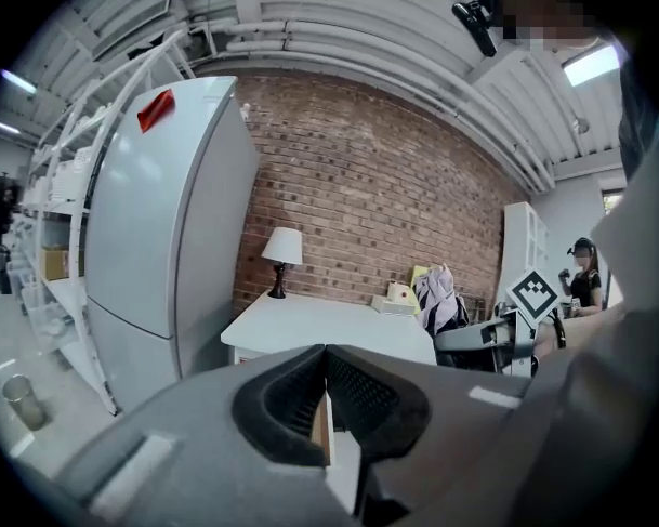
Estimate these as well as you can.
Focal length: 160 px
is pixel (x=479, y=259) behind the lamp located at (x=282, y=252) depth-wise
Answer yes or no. Yes.
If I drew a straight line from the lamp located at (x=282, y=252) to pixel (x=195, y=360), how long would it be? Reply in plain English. Measured point to point, the lamp located at (x=282, y=252) and pixel (x=195, y=360) are 62.1 centimetres apart.
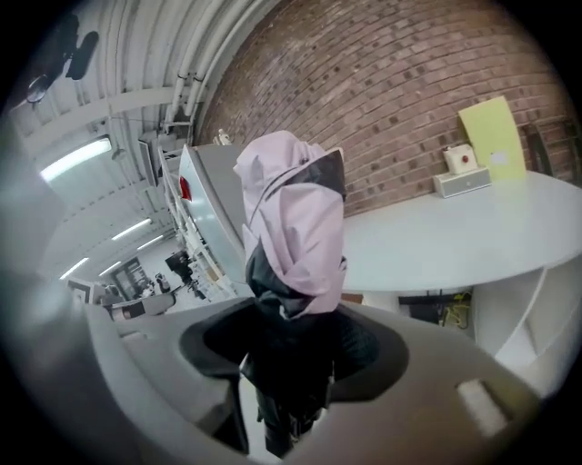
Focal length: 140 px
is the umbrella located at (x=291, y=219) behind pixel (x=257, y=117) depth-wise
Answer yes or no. No.
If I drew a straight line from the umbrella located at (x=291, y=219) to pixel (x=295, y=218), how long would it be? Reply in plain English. Measured point to point, the umbrella located at (x=291, y=219) and pixel (x=295, y=218) are 0.2 centimetres apart.
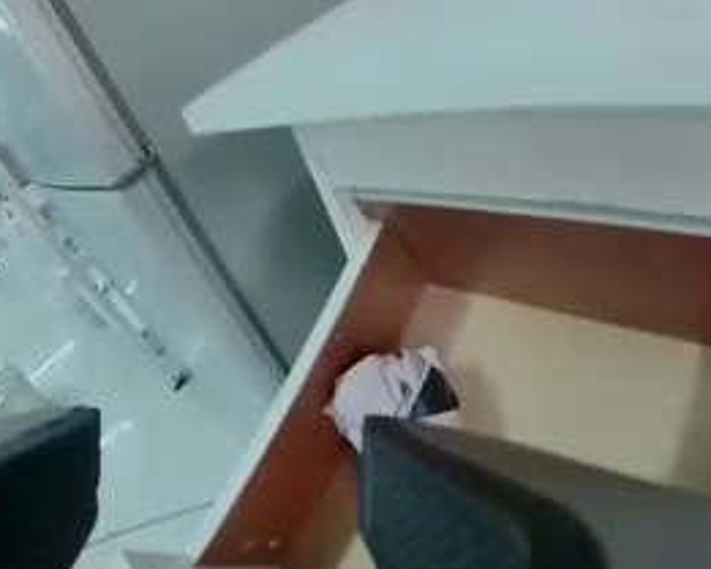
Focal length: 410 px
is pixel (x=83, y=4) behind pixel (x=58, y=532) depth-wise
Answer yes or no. Yes.
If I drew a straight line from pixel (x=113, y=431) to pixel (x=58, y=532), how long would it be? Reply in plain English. Measured point to point, pixel (x=113, y=431) and pixel (x=58, y=532) are 122.5 centimetres apart.
